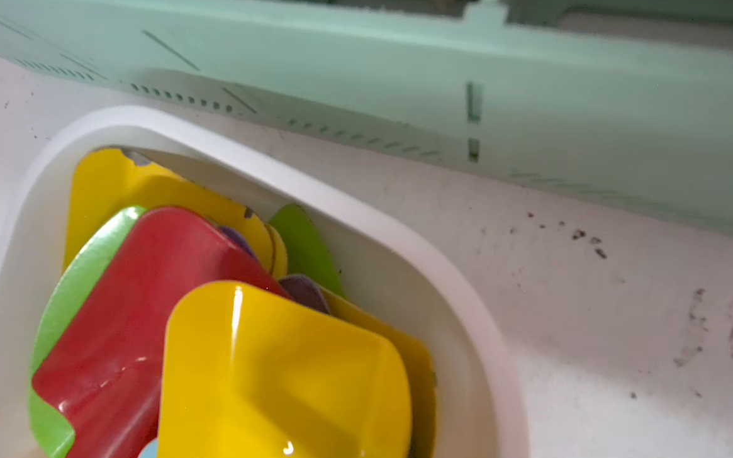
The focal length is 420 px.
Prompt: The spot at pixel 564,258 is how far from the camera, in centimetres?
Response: 14.8

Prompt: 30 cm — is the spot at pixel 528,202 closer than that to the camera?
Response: yes

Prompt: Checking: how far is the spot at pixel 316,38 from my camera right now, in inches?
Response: 3.2

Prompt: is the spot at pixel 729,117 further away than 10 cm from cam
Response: no

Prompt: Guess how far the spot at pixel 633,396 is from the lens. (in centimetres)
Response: 14.0

